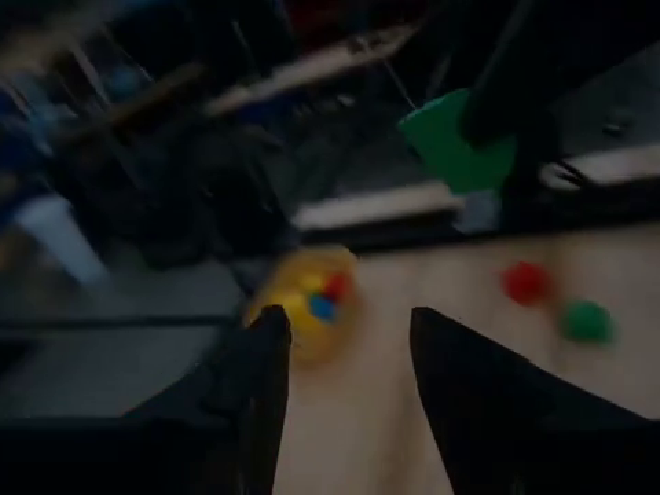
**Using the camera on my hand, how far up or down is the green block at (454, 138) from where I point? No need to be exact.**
4 centimetres up

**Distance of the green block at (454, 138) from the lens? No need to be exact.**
~17 centimetres

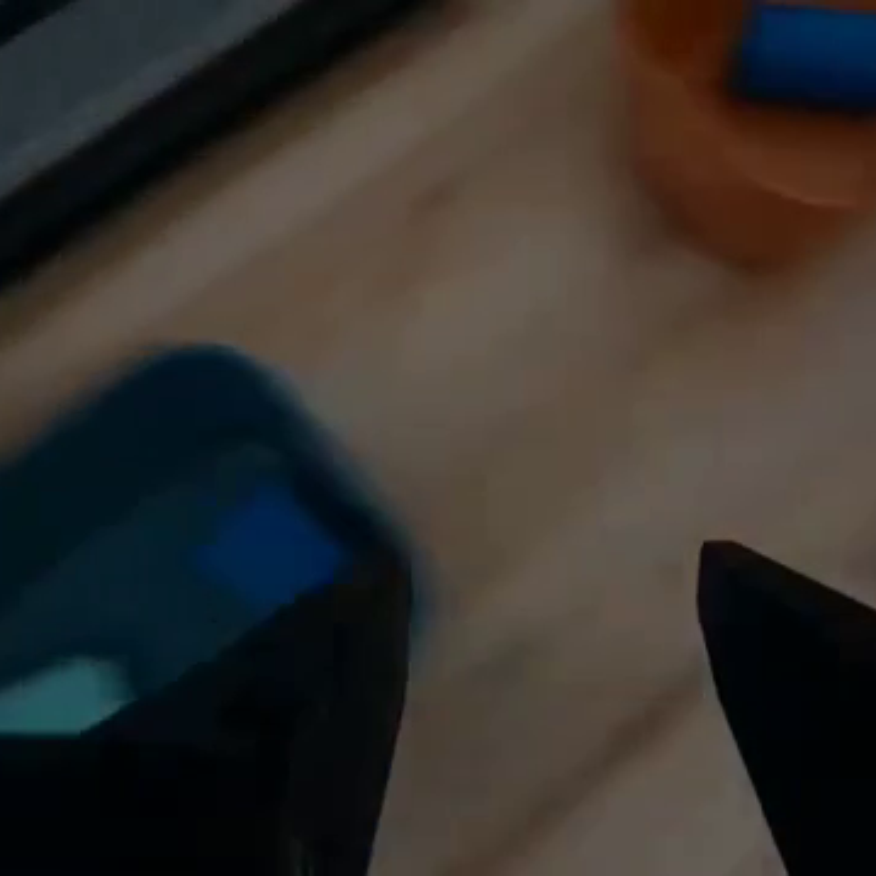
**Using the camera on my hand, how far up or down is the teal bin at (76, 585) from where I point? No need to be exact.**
7 centimetres down

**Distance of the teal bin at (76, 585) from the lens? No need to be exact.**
~24 centimetres

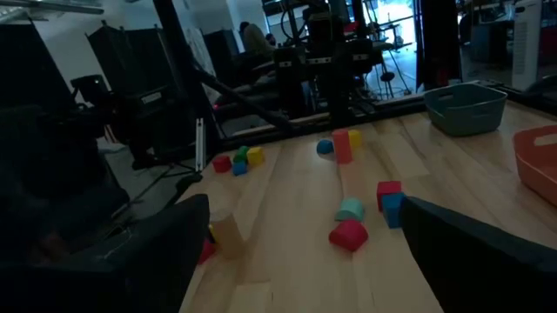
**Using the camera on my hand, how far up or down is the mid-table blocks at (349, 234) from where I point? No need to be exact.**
14 centimetres down

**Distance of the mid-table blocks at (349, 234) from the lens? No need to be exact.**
~33 centimetres

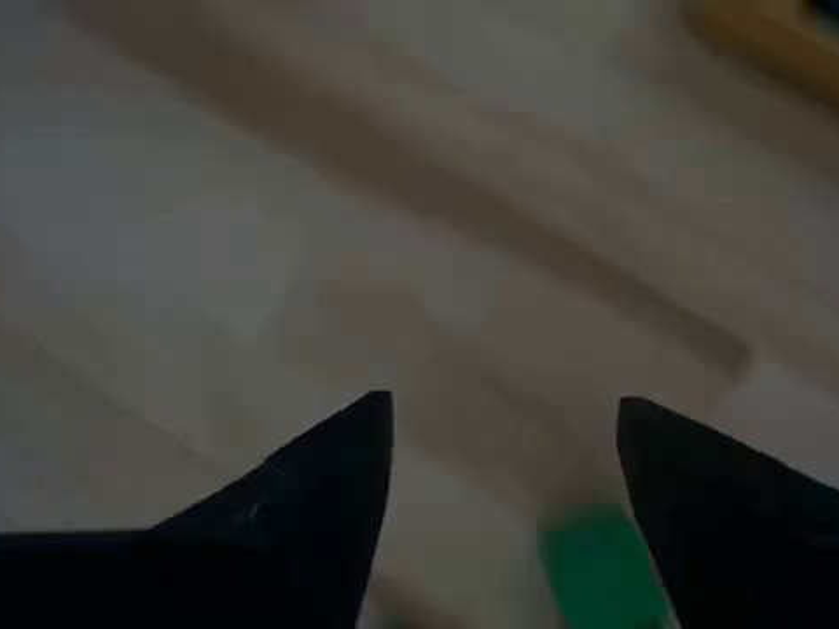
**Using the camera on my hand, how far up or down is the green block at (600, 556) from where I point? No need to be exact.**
7 centimetres down

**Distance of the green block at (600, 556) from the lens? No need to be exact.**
~17 centimetres

